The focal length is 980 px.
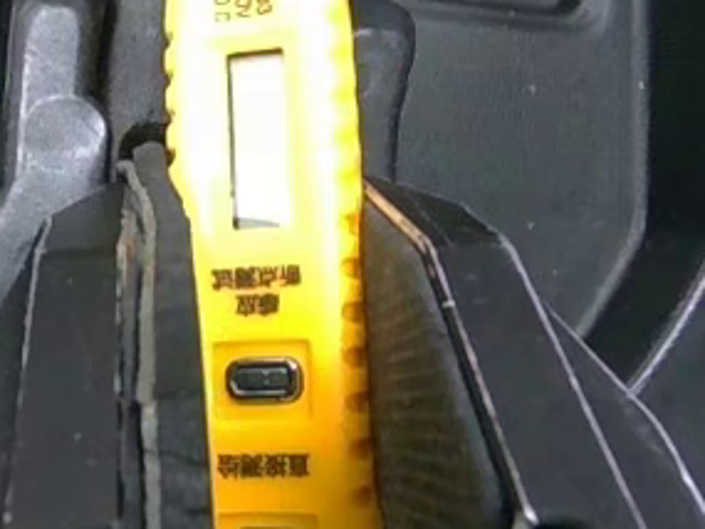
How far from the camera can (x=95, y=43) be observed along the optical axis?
10.7cm

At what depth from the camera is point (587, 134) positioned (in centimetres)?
13.3

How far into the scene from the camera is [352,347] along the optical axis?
91mm

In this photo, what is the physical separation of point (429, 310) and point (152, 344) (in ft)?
0.067

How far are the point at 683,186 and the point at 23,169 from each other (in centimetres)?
8.4

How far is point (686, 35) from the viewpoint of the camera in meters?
0.131

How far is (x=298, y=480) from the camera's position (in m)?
0.089

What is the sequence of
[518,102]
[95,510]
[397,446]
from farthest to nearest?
[518,102] > [397,446] > [95,510]

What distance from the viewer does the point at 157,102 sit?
0.110 metres

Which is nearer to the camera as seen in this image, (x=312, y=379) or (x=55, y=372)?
(x=55, y=372)

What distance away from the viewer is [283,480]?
8.9 cm

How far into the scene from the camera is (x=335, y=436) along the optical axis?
8.9cm

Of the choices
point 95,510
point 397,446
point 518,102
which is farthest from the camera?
point 518,102

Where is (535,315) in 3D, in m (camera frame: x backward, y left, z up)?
(-0.074, -0.013, -0.004)

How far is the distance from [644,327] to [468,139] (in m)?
0.033

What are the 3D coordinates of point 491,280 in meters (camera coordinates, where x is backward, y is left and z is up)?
(-0.077, -0.010, -0.001)

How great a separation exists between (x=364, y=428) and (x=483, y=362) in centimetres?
2.3

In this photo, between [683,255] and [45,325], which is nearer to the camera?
[45,325]

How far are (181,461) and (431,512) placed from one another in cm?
2.0

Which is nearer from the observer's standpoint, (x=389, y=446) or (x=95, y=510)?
(x=95, y=510)

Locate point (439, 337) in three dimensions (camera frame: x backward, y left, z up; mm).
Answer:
(-72, -6, -5)

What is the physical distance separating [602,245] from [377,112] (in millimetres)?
39

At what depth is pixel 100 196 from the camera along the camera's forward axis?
96 millimetres
